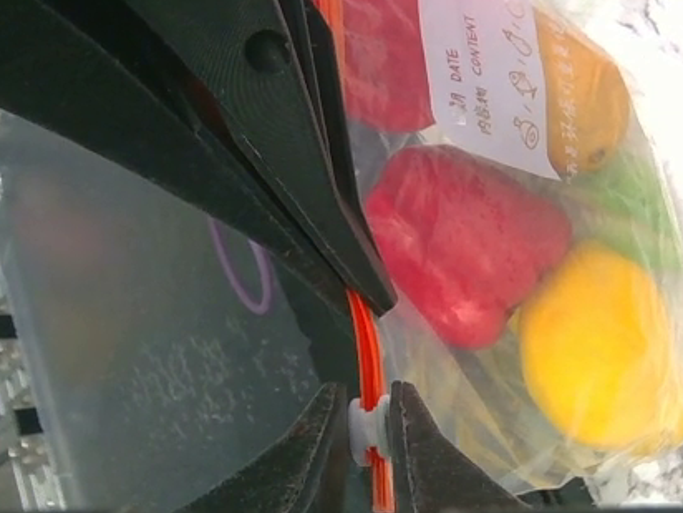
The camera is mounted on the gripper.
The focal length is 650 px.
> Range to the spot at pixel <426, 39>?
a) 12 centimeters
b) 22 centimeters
b
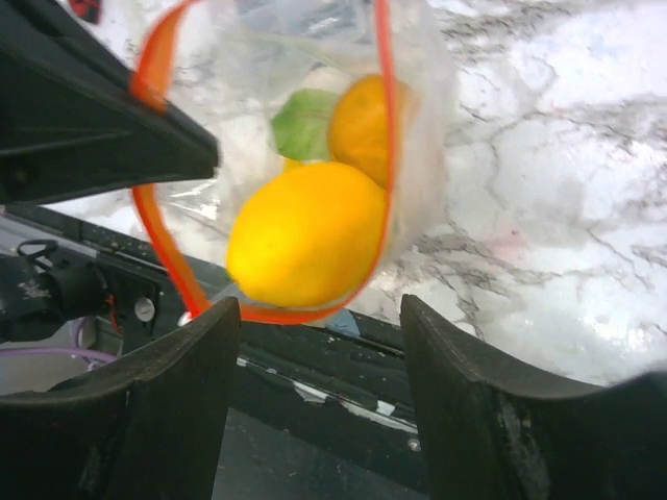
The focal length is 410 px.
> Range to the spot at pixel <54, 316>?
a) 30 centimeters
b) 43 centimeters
b
